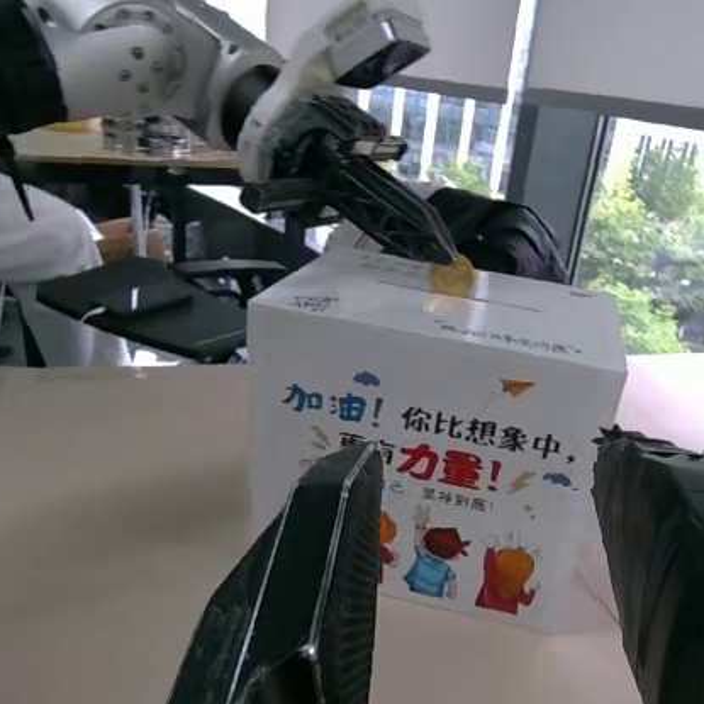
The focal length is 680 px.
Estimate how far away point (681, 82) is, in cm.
83.1
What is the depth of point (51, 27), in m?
0.306
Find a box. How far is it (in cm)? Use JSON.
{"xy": [435, 448], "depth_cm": 30.1}
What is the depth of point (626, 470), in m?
0.087
